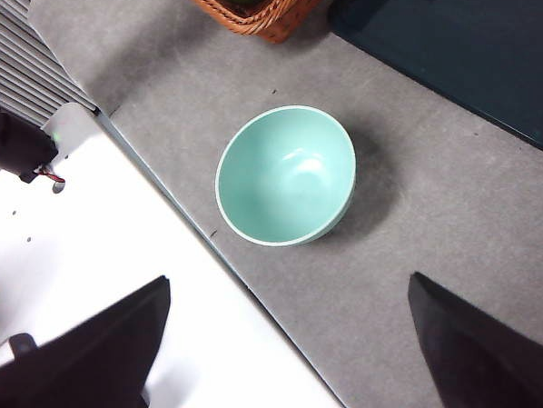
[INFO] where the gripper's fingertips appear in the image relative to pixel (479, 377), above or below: above
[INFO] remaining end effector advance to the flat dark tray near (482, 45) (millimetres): 273
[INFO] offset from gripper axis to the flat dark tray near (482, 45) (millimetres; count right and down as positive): (+167, -58)
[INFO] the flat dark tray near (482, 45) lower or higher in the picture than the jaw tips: higher
